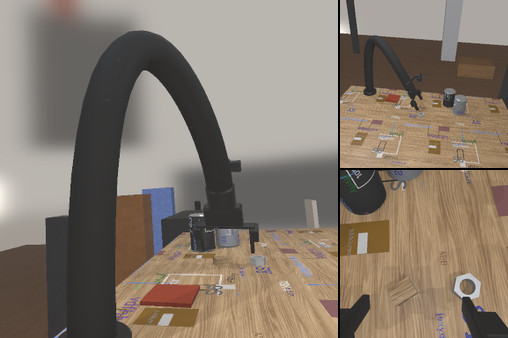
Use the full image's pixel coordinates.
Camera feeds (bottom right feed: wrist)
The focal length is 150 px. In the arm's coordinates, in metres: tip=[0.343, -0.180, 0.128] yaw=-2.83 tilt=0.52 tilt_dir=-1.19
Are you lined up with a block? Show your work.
Block: pixel (402, 291)
Going straight down, the gripper lands at: (418, 302)
Error right in the image ≈ -0.020 m
Error up in the image ≈ 0.014 m
Image right, in the arm's axes = (cos(yaw), sin(yaw)) = (cos(-2.83), sin(-2.83)) = (-0.952, -0.307)
Image up, in the arm's axes = (-sin(yaw), cos(yaw)) = (0.307, -0.952)
Move = error right · image right + error up · image up = -0.020 · (-0.952, -0.307) + 0.014 · (0.307, -0.952) = (0.023, -0.007) m
New position = tip + move = (0.343, -0.180) + (0.023, -0.007) = (0.366, -0.187) m
Distance to move = √(0.023² + (-0.007)²) = 0.024 m
Lined up (within 0.02 m)? 0.024 ≥ 0.02, so no
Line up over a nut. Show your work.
Nut: pixel (472, 282)
Going straight down, the gripper lands at: (418, 302)
Error right in the image ≈ 0.073 m
Error up in the image ≈ 0.028 m
Image right, in the arm's axes = (cos(yaw), sin(yaw)) = (cos(-2.83), sin(-2.83)) = (-0.952, -0.307)
Image up, in the arm's axes = (-sin(yaw), cos(yaw)) = (0.307, -0.952)
Move = error right · image right + error up · image up = 0.073 · (-0.952, -0.307) + 0.028 · (0.307, -0.952) = (-0.061, -0.049) m
New position = tip + move = (0.343, -0.180) + (-0.061, -0.049) = (0.282, -0.229) m
Distance to move = √((-0.061)² + (-0.049)²) = 0.078 m
Lined up before moving (within 0.02 m)? 0.078 ≥ 0.02, so no
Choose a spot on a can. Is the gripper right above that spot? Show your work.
Can: pixel (352, 183)
Going straight down, the gripper lands at: (418, 302)
Error right in the image ≈ -0.081 m
Error up in the image ≈ 0.141 m
Image right, in the arm's axes = (cos(yaw), sin(yaw)) = (cos(-2.83), sin(-2.83)) = (-0.952, -0.307)
Image up, in the arm's axes = (-sin(yaw), cos(yaw)) = (0.307, -0.952)
Move = error right · image right + error up · image up = -0.081 · (-0.952, -0.307) + 0.141 · (0.307, -0.952) = (0.120, -0.109) m
New position = tip + move = (0.343, -0.180) + (0.120, -0.109) = (0.463, -0.289) m
Distance to move = √(0.120² + (-0.109)²) = 0.162 m
Lined up (within 0.02 m)? 0.162 ≥ 0.02, so no
